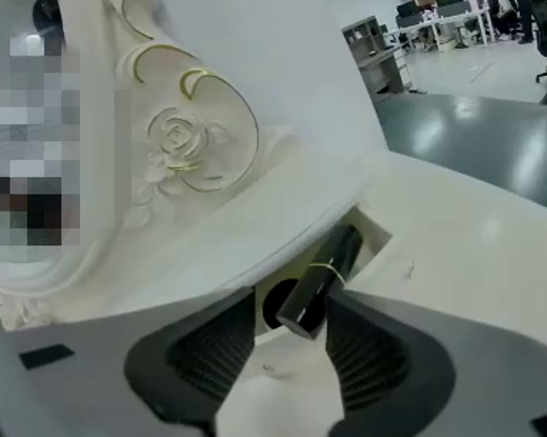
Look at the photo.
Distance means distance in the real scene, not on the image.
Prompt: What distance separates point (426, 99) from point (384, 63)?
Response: About 1.133 metres.

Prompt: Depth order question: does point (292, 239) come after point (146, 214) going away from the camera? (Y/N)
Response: N.

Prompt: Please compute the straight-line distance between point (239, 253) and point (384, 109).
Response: I get 2.949 metres.

